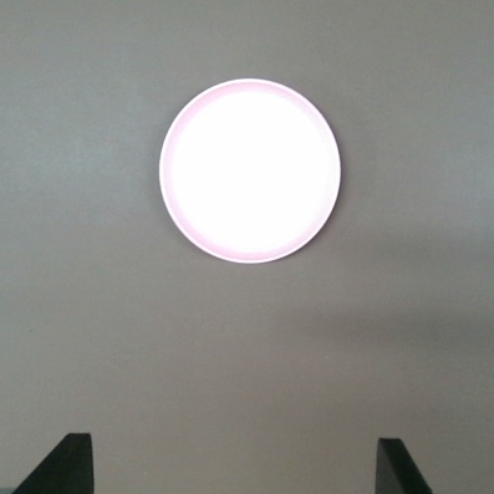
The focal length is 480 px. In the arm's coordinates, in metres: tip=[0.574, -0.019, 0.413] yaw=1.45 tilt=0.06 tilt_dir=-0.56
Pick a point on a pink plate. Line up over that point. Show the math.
Pink plate: at (250, 169)
Where the gripper would land: (266, 285)
Offset right in the picture ~ -0.015 m
Offset up in the picture ~ 0.135 m
Picture right, in the arm's axes = (cos(yaw), sin(yaw)) = (cos(1.45), sin(1.45)) = (0.121, 0.993)
Picture up, in the arm's axes = (-sin(yaw), cos(yaw)) = (-0.993, 0.121)
Move = offset right * picture right + offset up * picture up = -0.015 * (0.121, 0.993) + 0.135 * (-0.993, 0.121) = (-0.136, 0.001) m
New position = tip + move = (0.574, -0.019) + (-0.136, 0.001) = (0.438, -0.018) m
Distance to move = sqrt((-0.136)**2 + 0.001**2) = 0.136 m
Lined up to begin with (within 0.02 m)? 0.136 >= 0.02, so no
